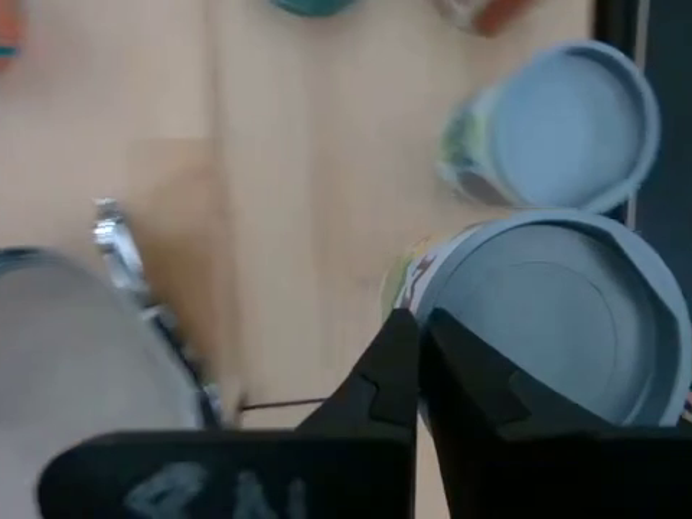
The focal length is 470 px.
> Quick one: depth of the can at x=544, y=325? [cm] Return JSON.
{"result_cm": 10.9}
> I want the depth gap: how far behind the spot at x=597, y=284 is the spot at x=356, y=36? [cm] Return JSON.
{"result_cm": 13.1}
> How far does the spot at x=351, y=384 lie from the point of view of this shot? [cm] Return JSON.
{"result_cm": 7.0}
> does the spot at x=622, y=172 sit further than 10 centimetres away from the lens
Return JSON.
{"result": true}
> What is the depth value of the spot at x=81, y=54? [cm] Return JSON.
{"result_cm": 26.9}
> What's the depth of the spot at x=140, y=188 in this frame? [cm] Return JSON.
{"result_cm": 27.8}
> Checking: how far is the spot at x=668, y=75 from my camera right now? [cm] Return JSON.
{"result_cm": 31.1}
